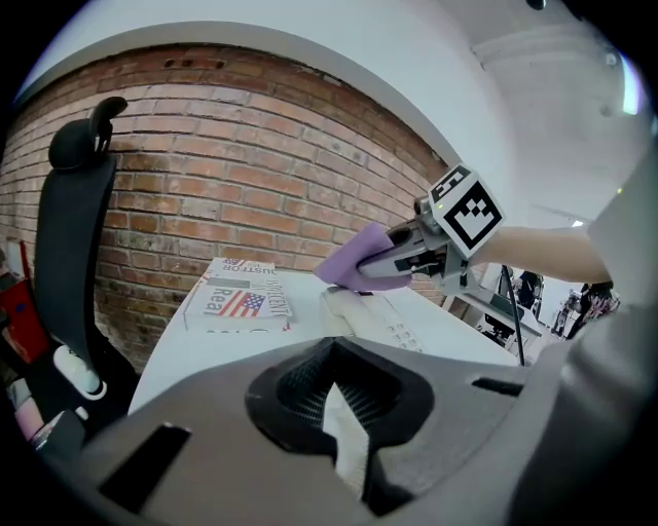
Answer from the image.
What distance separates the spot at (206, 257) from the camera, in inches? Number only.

16

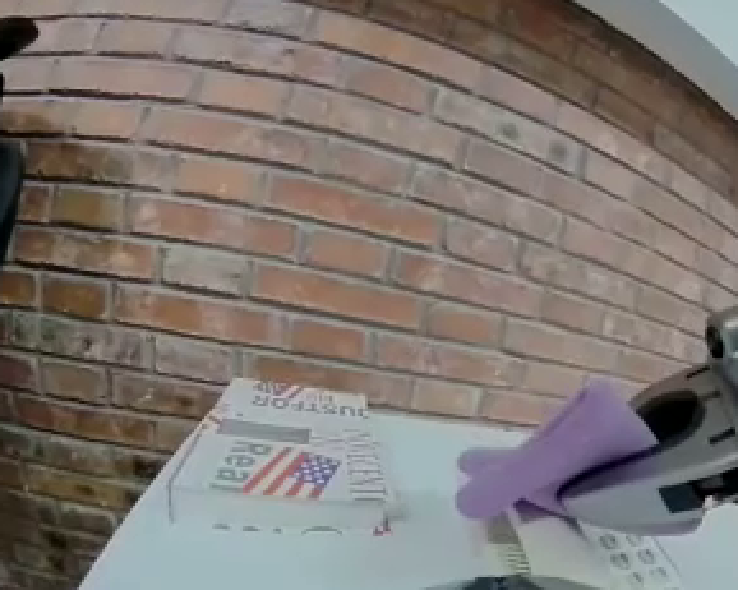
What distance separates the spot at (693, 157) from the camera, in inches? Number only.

22

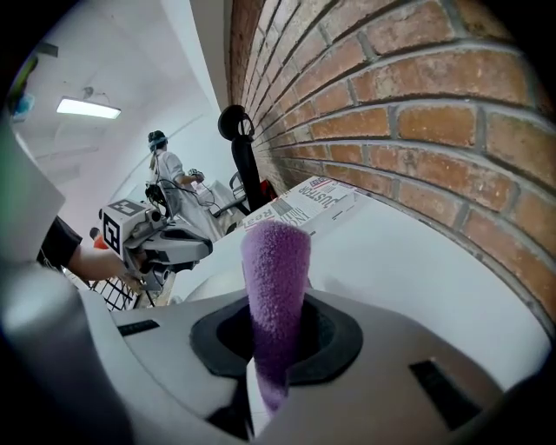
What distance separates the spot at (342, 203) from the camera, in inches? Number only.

10

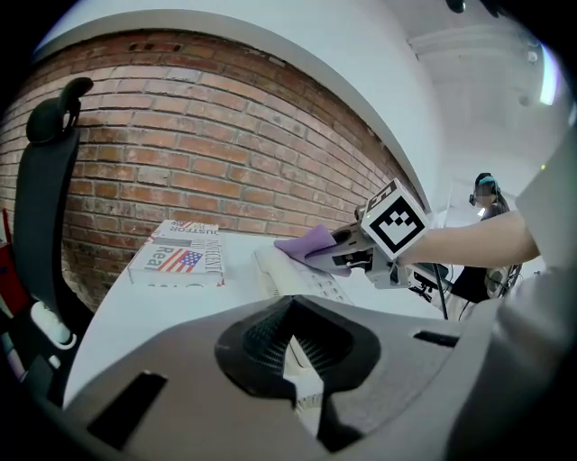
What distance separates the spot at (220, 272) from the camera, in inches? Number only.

9

